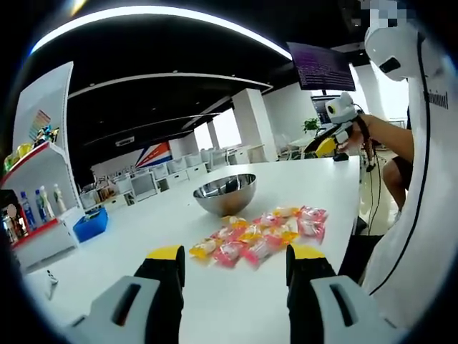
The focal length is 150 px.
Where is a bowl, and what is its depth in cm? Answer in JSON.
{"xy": [225, 196], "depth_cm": 36.7}
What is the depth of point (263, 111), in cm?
442.4
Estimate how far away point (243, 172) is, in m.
1.022
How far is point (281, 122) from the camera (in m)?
4.824
